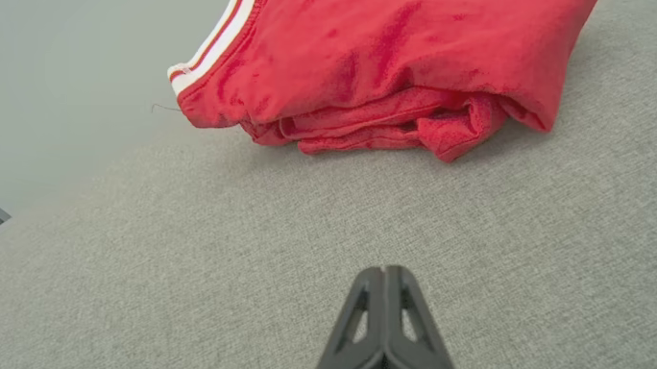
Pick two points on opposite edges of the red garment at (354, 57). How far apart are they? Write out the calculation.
Real span ≈ 21.0 cm
Endpoints: (170, 77), (576, 35)
Apparent span = sqrt((576 - 170)^2 + (77 - 35)^2) = 408 px
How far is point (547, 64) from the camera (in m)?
0.20
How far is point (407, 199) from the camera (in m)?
0.22
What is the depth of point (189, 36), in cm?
65.5
